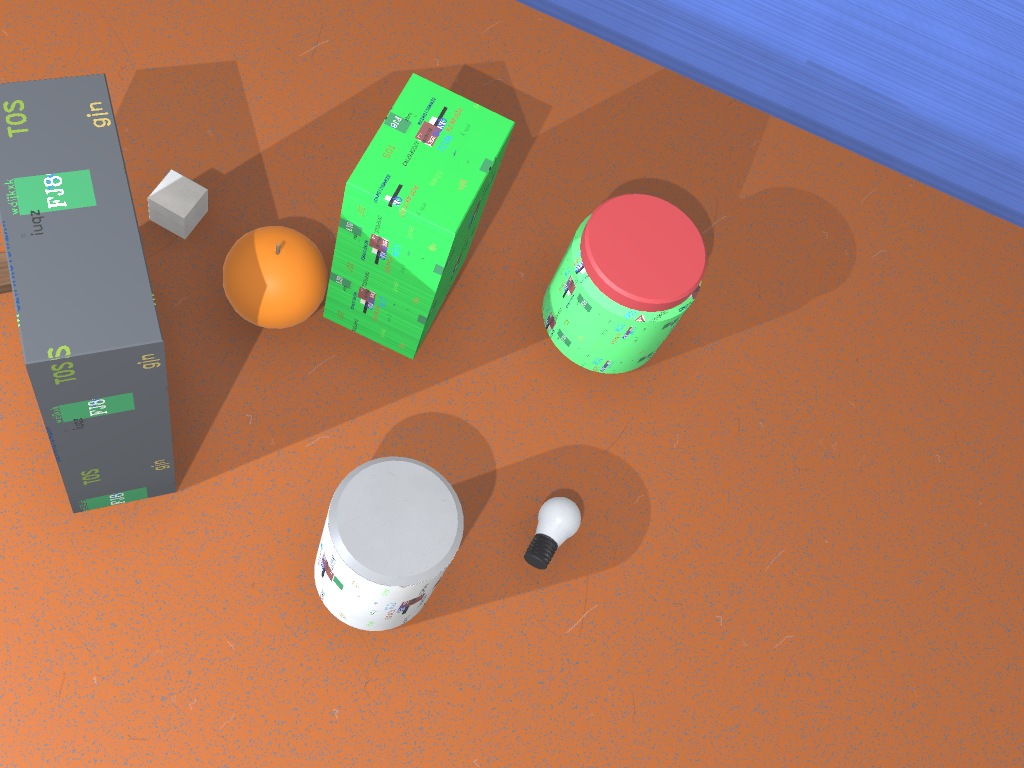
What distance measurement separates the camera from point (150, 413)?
61.7cm

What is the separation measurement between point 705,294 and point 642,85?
19.2 cm

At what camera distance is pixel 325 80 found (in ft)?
2.92

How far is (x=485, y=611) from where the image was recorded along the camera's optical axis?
745 millimetres

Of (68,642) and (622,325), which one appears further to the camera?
(622,325)

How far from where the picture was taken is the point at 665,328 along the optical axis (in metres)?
0.78

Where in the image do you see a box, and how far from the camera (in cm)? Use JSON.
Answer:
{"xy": [84, 291], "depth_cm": 55.0}

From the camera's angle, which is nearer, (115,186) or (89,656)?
(115,186)

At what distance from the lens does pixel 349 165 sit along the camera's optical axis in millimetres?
862

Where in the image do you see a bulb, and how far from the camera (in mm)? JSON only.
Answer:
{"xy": [552, 530], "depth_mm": 753}

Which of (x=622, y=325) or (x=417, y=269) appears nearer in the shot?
(x=417, y=269)

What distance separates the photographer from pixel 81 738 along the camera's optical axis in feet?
2.17

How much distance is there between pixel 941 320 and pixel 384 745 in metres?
0.54

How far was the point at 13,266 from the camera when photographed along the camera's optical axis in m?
0.55

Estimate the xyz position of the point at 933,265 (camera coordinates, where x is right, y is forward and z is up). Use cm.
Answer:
(33.6, 94.6, 9.4)

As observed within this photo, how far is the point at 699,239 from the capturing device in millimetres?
774

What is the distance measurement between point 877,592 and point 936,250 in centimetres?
30.1

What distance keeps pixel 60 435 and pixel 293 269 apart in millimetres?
195

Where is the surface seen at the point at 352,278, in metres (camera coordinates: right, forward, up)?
(-0.101, 0.748, 0.066)
